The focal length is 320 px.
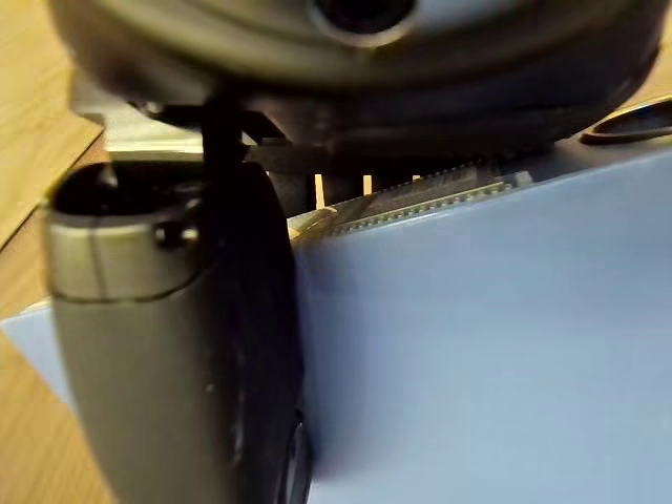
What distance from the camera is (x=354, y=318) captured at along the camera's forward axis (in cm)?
7.8

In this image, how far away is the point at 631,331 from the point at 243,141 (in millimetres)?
94

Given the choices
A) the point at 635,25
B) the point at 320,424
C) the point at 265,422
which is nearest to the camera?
the point at 635,25

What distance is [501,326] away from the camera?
2.89 inches

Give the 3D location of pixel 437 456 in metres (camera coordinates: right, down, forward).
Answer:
(0.027, 0.057, 0.092)

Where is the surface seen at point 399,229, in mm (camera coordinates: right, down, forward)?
(12, -6, 69)

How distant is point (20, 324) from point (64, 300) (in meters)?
0.071

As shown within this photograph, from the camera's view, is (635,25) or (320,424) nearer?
(635,25)

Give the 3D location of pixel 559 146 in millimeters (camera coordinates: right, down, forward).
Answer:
(48, -25, 71)

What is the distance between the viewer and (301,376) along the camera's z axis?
0.081m

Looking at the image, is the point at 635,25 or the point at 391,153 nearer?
the point at 635,25

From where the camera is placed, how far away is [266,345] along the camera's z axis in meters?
0.062

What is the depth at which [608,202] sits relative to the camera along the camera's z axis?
62mm

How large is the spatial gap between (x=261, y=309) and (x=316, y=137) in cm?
3.4

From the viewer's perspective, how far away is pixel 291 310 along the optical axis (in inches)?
2.82

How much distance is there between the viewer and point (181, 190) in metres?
0.050

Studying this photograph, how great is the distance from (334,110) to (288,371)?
0.179 feet

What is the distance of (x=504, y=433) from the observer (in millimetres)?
87

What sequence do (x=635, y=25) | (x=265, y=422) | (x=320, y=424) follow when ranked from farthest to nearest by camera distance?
(x=320, y=424), (x=265, y=422), (x=635, y=25)

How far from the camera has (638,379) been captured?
0.076 m

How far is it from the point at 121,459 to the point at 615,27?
10.0 centimetres

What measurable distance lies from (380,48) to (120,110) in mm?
44

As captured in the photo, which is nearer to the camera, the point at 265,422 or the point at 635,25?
the point at 635,25
